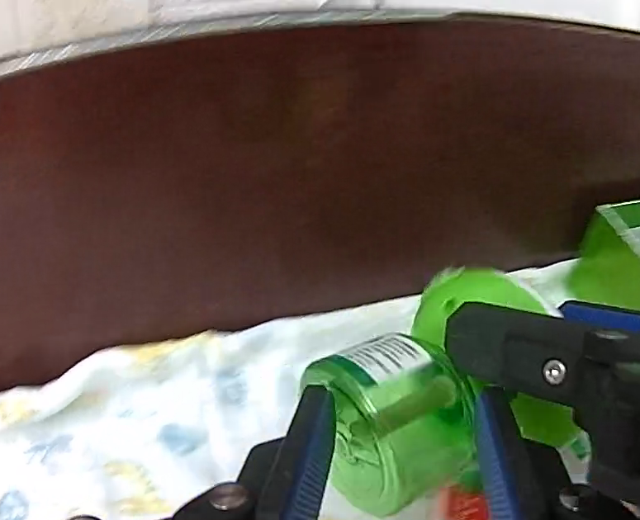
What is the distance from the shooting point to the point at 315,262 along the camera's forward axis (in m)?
0.230

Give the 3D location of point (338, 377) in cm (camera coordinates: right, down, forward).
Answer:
(0.4, 2.8, 12.0)

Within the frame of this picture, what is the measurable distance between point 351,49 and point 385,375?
11.5cm

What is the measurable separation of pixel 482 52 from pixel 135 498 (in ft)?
0.795

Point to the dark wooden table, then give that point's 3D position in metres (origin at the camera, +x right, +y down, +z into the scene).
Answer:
(248,196), at (-0.029, -0.025, 0.198)

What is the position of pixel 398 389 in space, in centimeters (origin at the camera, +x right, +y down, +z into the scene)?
(1.8, 3.0, 11.4)

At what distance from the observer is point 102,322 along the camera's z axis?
21.5cm

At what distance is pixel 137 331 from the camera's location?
22.4 cm

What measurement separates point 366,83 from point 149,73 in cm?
7.9

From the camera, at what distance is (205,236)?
0.667 ft

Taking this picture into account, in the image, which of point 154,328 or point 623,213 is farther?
point 623,213

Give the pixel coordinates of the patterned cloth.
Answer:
(0, 518)

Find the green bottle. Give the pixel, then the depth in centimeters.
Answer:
(392,444), 10.9 centimeters

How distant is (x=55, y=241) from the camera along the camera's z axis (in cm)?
18.2

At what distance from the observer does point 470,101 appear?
0.644 ft

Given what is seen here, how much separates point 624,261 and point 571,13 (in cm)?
16.6

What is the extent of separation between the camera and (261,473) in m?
0.085

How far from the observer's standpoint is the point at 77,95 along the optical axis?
15.1cm

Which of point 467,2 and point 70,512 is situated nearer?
point 70,512

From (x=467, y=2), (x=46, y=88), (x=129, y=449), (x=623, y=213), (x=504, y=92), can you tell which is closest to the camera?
(x=46, y=88)
